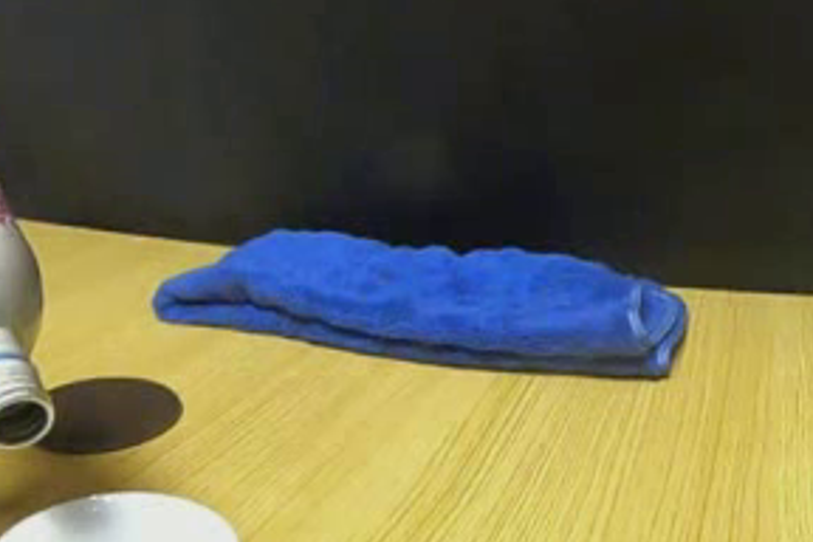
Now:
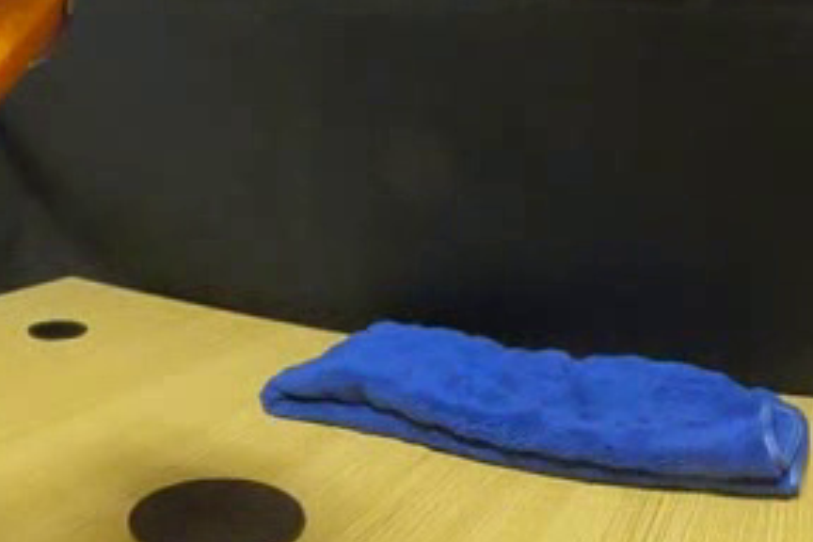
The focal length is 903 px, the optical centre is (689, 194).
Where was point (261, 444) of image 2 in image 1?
[149, 346]
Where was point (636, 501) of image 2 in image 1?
[504, 384]
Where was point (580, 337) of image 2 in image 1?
[461, 237]
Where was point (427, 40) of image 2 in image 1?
out of view
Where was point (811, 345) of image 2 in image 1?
[681, 230]
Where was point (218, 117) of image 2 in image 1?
[114, 42]
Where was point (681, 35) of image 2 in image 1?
out of view
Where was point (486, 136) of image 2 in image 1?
[364, 42]
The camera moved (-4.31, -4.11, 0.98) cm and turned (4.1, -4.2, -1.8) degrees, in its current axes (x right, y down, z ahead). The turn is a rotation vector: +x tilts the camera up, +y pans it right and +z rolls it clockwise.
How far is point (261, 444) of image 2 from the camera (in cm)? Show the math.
Same point in image 1: (149, 346)
Lens distortion: too large to triangulate
Depth ≈ 49.8 cm
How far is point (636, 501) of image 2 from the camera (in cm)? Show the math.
Same point in image 1: (504, 384)
Lens distortion: too large to triangulate
Depth ≈ 48.3 cm
